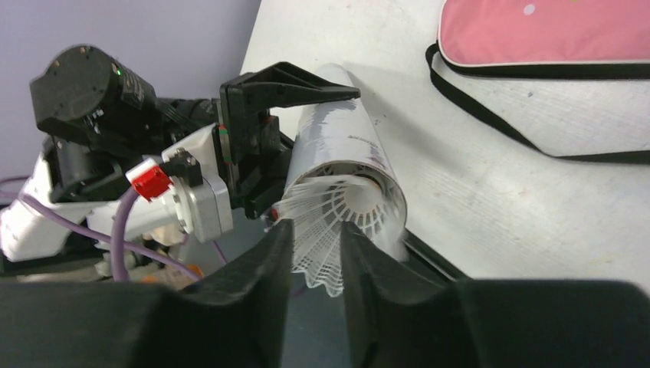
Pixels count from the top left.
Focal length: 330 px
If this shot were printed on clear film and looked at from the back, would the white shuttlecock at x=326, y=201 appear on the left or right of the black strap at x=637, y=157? right
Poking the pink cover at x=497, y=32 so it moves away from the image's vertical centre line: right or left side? left
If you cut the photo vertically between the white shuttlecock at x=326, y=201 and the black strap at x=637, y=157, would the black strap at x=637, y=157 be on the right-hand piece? yes
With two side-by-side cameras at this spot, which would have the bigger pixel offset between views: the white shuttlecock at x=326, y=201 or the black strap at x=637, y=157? the white shuttlecock
